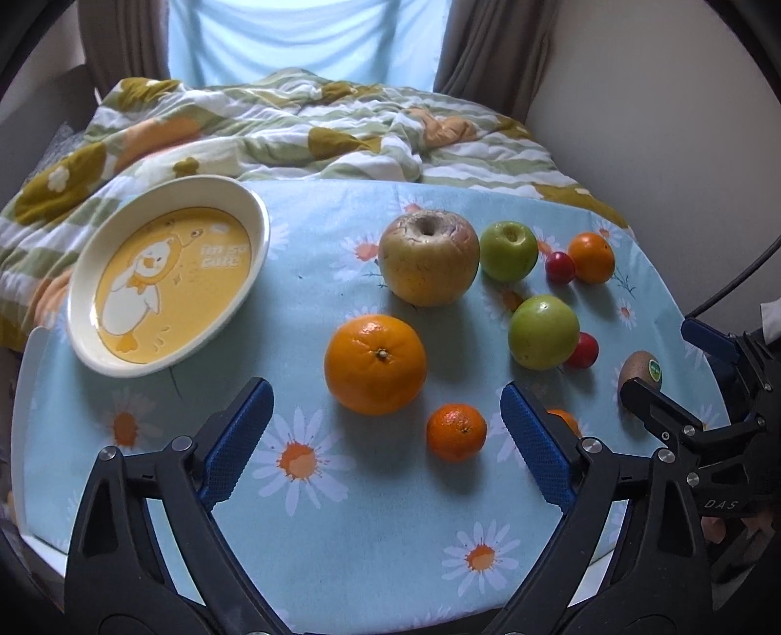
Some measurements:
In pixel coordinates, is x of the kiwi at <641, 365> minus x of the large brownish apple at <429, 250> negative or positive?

positive

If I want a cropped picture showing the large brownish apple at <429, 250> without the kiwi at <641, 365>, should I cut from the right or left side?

right

